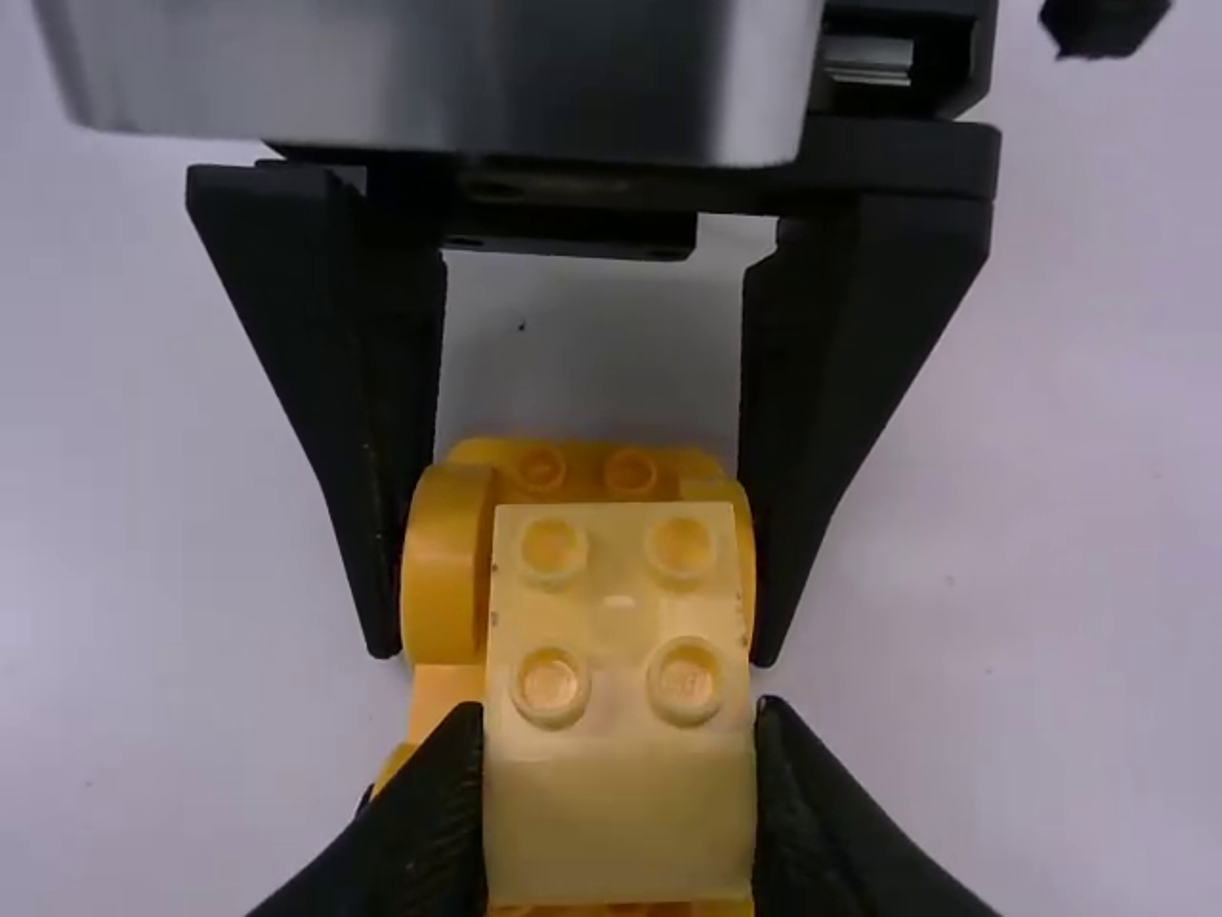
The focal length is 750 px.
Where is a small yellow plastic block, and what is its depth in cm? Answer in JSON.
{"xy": [617, 696], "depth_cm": 9.0}
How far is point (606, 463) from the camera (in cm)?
13.3
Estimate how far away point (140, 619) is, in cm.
14.3
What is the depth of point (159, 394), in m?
0.166
